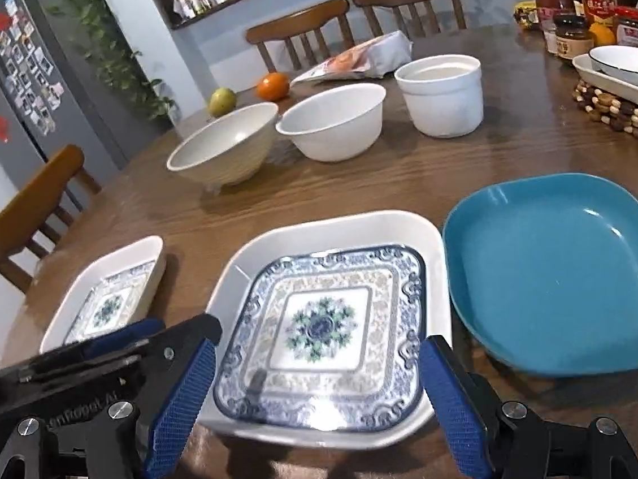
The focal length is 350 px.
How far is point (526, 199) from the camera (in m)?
0.190
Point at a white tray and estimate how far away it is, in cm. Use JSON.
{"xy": [327, 309], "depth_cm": 19.9}
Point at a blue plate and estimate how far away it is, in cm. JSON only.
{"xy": [563, 276], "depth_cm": 15.1}
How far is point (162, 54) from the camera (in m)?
1.289
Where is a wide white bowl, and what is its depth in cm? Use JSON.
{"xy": [343, 107], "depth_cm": 36.0}
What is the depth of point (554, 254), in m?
0.162
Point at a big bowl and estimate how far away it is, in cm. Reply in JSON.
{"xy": [227, 151], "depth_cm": 31.0}
